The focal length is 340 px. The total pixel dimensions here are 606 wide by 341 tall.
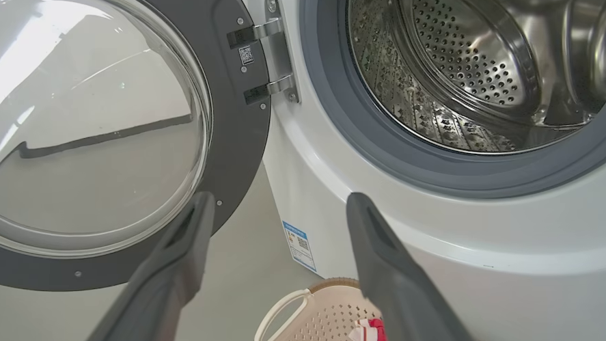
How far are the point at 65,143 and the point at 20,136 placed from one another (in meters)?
0.04

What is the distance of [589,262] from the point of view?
11.31 inches

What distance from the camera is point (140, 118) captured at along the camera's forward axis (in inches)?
13.16

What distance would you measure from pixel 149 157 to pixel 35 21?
16.7cm

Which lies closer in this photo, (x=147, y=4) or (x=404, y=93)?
(x=147, y=4)

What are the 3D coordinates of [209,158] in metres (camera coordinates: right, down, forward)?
(-0.114, -0.013, 0.399)

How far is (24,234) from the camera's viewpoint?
0.31 m

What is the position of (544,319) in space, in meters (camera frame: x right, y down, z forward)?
(0.228, 0.141, 0.338)

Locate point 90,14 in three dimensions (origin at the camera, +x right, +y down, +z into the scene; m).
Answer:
(-0.196, -0.144, 0.280)

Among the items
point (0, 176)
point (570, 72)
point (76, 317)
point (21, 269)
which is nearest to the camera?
point (0, 176)

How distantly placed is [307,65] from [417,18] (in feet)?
0.95

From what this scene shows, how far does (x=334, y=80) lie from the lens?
0.40m

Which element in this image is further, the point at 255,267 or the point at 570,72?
the point at 255,267

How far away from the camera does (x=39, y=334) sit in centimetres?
62.6

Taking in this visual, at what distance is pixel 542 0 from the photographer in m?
0.46

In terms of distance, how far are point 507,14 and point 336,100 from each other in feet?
1.03

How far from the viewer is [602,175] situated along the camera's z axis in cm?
26.0

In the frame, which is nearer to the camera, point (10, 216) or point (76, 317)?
point (10, 216)

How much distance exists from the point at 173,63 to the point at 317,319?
0.38 metres

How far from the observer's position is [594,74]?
467mm

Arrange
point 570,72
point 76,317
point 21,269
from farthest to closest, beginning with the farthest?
point 76,317, point 570,72, point 21,269

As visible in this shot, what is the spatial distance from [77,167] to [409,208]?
368 millimetres

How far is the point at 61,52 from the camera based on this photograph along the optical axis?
0.905ft
